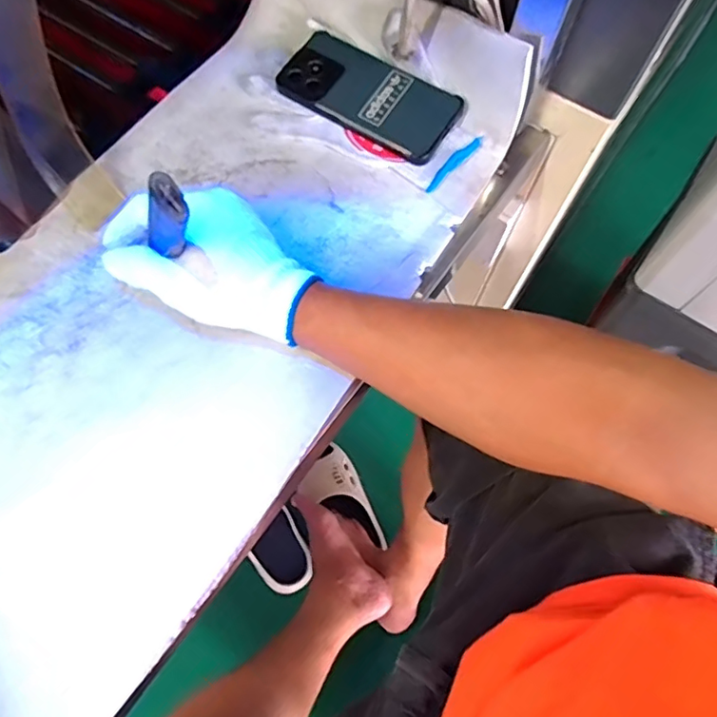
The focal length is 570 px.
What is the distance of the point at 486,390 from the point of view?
0.35 m

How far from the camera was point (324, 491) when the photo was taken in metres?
1.04

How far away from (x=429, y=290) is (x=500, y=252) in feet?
0.92

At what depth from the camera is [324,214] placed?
0.50 metres

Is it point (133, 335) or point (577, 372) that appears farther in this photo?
point (133, 335)

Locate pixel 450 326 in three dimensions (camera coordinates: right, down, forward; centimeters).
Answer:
(5.9, -2.0, 36.7)

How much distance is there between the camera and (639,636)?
0.32 m

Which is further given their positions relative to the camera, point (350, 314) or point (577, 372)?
point (350, 314)

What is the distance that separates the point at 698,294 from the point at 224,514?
657 mm

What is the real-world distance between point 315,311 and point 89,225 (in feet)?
0.73

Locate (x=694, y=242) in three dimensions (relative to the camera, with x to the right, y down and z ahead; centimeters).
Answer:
(40.2, -13.9, 68.7)

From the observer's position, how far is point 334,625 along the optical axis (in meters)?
0.84

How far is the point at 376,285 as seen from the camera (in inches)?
18.48

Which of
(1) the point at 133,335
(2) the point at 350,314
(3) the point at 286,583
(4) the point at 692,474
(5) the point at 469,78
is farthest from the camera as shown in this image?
(3) the point at 286,583

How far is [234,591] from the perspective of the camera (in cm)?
101.0

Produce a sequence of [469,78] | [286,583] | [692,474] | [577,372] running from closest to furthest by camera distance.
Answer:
[692,474], [577,372], [469,78], [286,583]

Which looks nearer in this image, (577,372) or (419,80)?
(577,372)

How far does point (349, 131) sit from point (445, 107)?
9.2 cm

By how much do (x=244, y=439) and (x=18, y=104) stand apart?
291 mm

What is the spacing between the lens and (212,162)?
0.51 m

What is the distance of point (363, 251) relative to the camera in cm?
48.5

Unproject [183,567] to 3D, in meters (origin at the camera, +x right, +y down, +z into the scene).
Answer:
(-0.115, 0.137, 0.377)

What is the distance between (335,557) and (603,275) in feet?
3.21
